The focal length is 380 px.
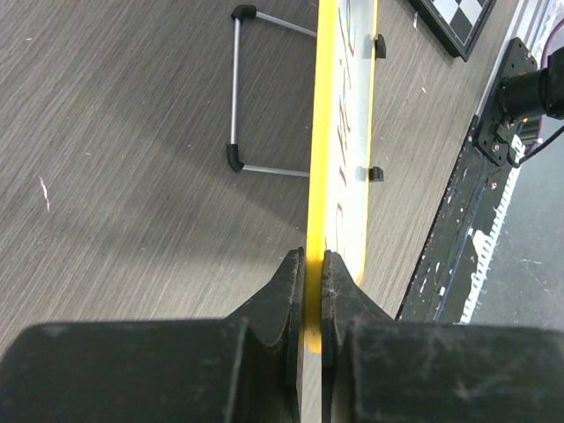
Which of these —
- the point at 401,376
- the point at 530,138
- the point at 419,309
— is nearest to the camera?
the point at 401,376

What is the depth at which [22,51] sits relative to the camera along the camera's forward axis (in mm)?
292

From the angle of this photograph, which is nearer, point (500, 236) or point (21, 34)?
point (21, 34)

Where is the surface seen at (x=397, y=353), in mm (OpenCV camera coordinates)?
(10, 12, 32)

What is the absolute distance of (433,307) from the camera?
478 millimetres

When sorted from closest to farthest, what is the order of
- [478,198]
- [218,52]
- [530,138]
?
1. [218,52]
2. [478,198]
3. [530,138]

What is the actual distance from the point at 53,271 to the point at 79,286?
0.070ft

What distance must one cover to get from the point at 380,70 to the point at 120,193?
0.313 m

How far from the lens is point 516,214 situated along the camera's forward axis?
0.560 meters

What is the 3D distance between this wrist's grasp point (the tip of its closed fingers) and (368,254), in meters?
0.298

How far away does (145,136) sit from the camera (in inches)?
12.91

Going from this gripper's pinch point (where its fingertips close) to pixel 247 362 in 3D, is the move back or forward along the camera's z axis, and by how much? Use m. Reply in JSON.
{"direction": "back", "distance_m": 0.112}

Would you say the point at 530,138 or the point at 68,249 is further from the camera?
the point at 530,138

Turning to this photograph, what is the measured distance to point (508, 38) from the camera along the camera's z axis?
0.553 metres

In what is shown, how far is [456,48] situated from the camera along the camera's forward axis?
47.2 centimetres

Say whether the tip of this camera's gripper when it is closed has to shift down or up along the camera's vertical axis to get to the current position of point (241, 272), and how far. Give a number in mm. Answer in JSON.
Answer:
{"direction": "down", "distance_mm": 39}

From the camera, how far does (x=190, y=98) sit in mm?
344

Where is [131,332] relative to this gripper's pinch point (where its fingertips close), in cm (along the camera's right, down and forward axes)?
(-2.5, -0.8, -11.4)

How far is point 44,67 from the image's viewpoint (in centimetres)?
29.7

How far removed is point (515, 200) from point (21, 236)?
0.614 meters

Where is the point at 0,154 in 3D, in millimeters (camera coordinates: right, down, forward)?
(-198, -40, 286)

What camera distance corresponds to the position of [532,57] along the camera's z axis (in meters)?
0.567

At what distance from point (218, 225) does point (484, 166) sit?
395 mm

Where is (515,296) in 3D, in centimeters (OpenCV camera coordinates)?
(36.3, 13.2, 55.7)

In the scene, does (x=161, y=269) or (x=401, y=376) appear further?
(x=161, y=269)

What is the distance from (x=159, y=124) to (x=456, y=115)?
1.258 ft

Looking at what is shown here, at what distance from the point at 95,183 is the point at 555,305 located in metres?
0.712
